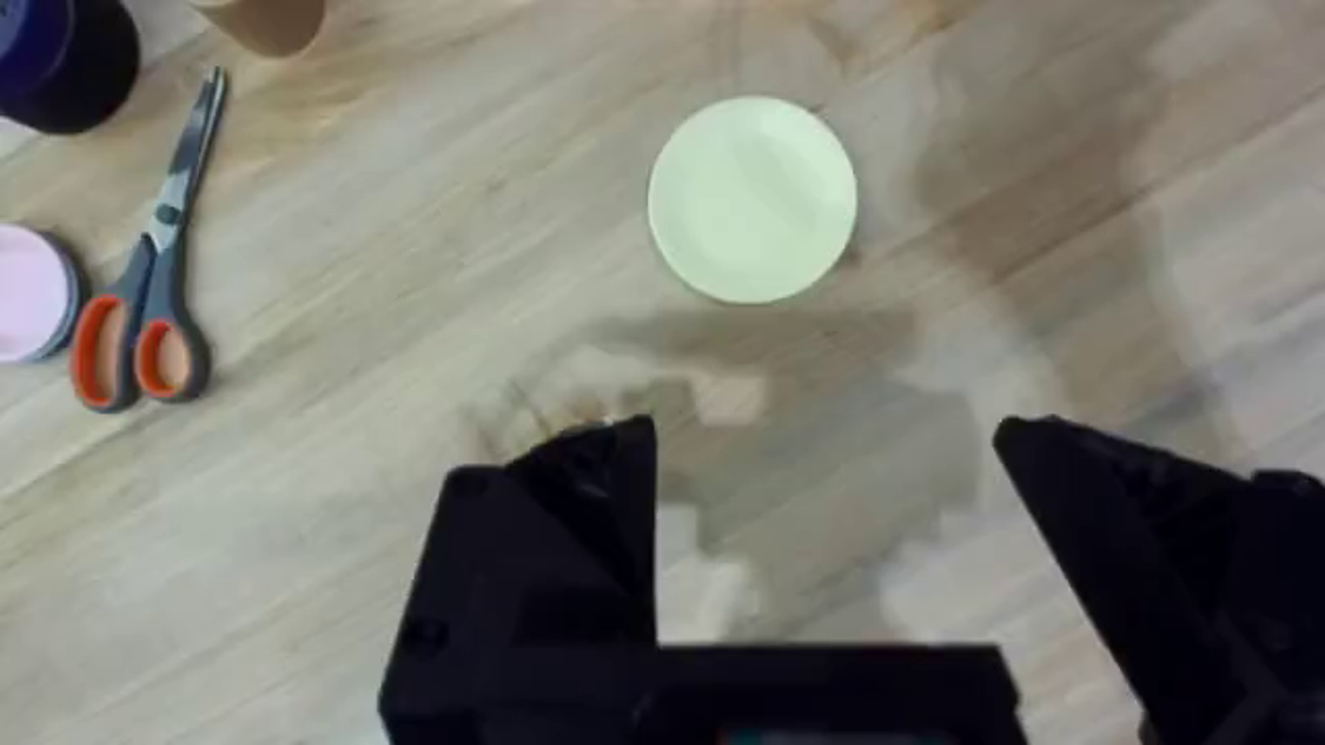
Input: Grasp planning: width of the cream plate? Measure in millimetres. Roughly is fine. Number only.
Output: 117
